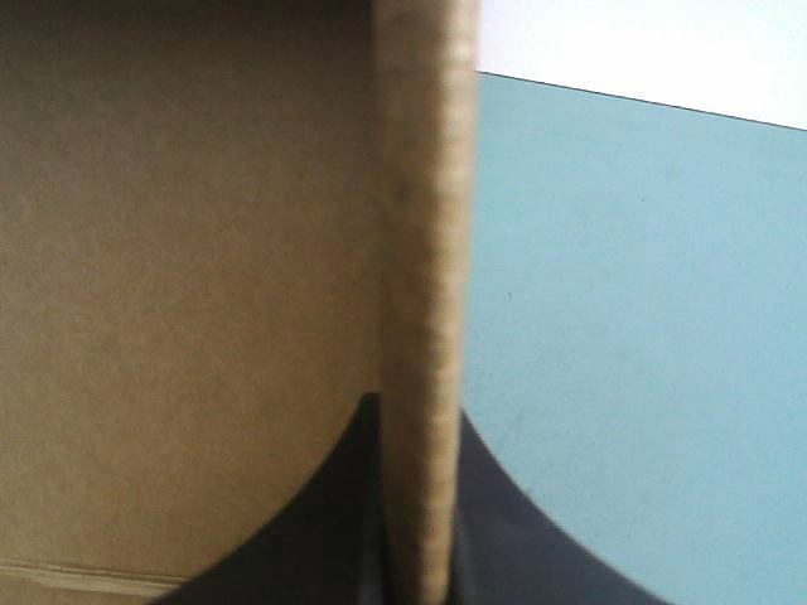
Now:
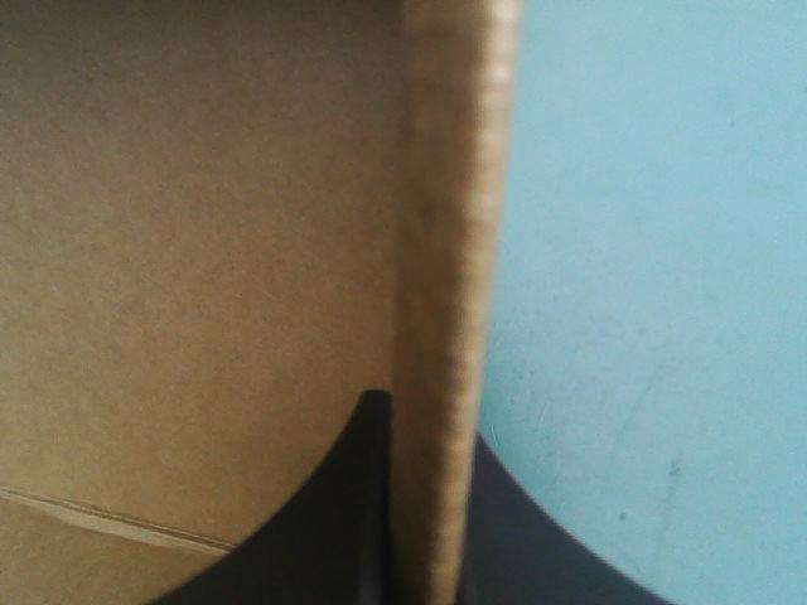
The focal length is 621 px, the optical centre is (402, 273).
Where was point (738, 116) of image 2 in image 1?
[588, 222]
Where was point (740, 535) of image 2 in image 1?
hidden
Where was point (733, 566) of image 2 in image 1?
hidden
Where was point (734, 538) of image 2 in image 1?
hidden
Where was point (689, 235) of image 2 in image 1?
[548, 309]
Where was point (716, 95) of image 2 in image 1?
[573, 206]
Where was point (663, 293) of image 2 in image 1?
[527, 352]
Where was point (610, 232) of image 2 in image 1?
[489, 304]
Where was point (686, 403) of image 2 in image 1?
[540, 440]
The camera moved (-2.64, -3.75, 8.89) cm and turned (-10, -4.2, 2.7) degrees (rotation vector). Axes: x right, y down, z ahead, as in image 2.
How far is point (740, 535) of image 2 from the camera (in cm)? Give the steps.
Same point in image 1: hidden, so can't triangulate
Depth ≈ 32.2 cm
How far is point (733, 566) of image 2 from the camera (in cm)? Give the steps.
Same point in image 1: hidden, so can't triangulate
Depth ≈ 31.9 cm
